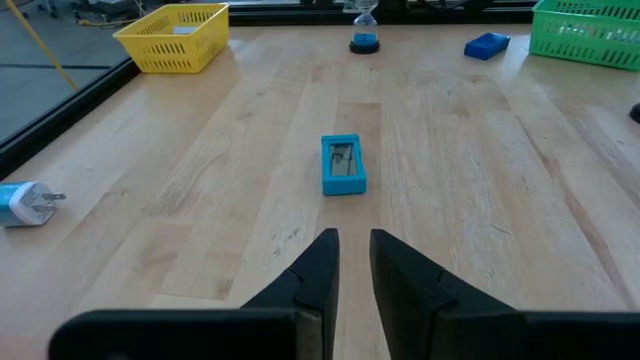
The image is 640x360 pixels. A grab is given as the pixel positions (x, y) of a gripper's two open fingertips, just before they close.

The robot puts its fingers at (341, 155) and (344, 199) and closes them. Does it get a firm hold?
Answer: No

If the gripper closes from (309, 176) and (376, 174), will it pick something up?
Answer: Yes

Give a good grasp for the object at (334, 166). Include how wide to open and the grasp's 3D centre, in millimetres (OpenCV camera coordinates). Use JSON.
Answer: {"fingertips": [[310, 169], [373, 166]], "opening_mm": 54, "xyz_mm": [17, -13, 278]}

